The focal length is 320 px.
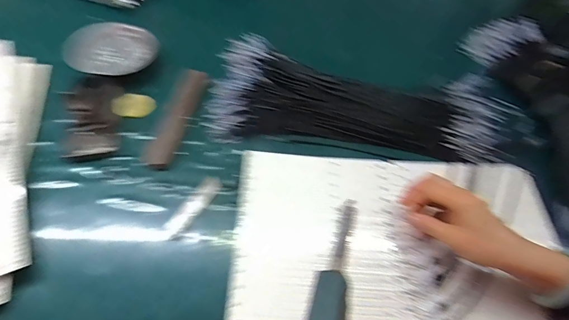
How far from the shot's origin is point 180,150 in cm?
51.1

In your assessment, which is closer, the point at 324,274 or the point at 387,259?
the point at 324,274

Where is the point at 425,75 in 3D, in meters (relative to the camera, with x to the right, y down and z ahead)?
(0.342, -0.205, 0.786)

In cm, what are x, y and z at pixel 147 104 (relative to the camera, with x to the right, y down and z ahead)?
(-23.3, -9.4, 55.1)

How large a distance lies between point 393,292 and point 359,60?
63.2 centimetres

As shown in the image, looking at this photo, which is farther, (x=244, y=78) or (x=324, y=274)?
(x=244, y=78)

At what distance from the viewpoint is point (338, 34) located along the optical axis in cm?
84.1

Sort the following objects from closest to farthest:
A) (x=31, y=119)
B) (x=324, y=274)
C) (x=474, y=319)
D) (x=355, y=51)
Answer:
(x=324, y=274) < (x=474, y=319) < (x=31, y=119) < (x=355, y=51)

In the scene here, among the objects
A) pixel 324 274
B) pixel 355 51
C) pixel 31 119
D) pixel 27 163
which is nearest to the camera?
pixel 324 274

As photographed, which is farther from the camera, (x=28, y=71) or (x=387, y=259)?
(x=28, y=71)

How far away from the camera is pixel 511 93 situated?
596 millimetres

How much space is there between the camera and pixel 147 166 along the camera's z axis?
49.2 centimetres

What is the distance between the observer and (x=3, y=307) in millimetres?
375

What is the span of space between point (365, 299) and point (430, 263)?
9.9cm

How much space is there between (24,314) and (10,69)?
391 mm

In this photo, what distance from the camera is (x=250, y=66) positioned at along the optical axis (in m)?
0.531

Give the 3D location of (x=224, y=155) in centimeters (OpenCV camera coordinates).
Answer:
(-9.5, -0.8, 51.5)

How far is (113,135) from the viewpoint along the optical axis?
1.697ft

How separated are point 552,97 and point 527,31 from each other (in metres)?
0.174

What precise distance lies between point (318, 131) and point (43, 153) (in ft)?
1.398

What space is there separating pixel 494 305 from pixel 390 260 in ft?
0.426

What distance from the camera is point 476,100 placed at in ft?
1.899

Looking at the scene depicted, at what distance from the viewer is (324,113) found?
0.536 m
